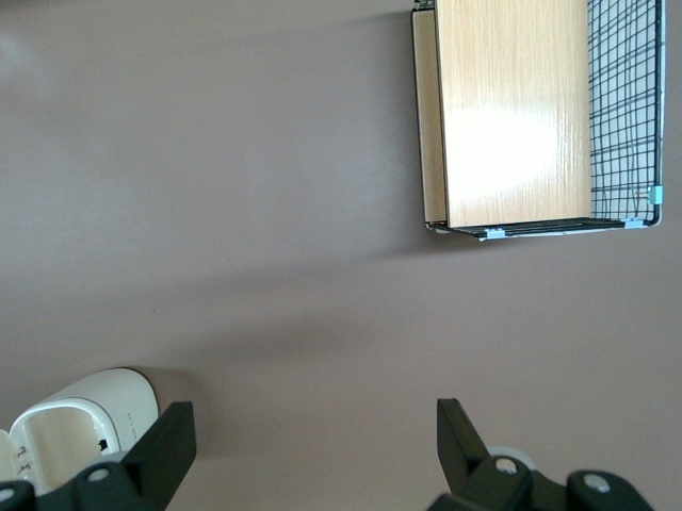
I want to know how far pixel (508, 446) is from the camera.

0.635 m

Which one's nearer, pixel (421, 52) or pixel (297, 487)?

pixel (421, 52)

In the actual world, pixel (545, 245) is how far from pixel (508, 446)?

0.317 m

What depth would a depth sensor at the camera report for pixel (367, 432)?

0.635 m

